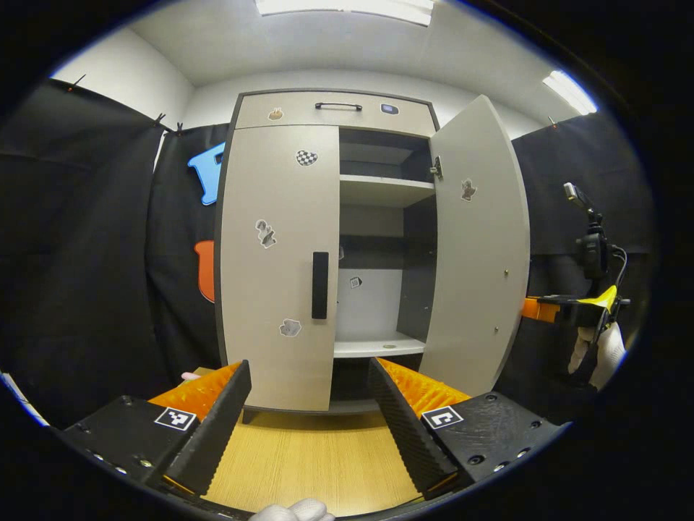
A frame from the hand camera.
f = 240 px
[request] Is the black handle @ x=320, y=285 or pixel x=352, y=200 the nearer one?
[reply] the black handle @ x=320, y=285
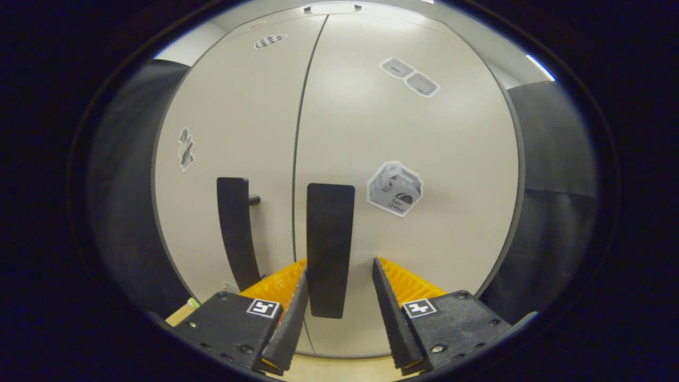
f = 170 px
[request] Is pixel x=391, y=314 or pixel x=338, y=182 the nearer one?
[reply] pixel x=391, y=314
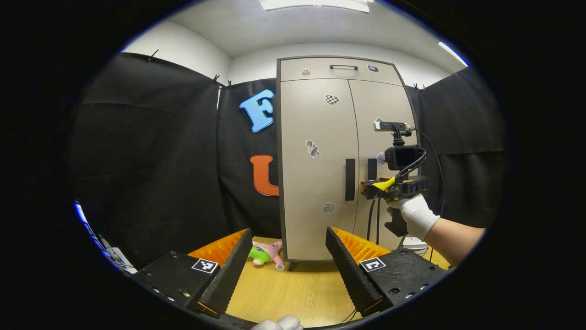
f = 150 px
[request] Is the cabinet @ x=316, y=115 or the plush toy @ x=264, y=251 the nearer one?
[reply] the cabinet
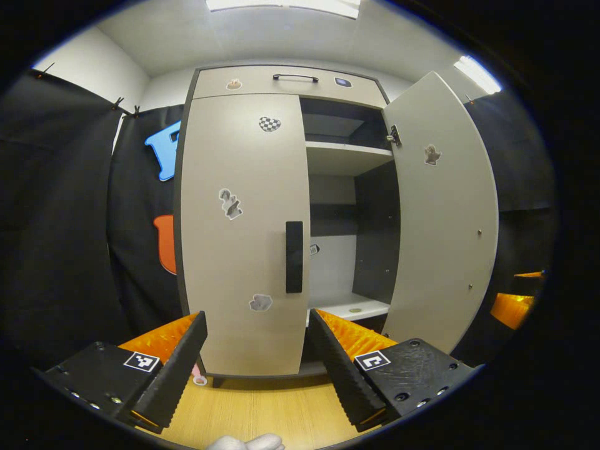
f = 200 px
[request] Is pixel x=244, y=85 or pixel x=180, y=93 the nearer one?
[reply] pixel x=244, y=85
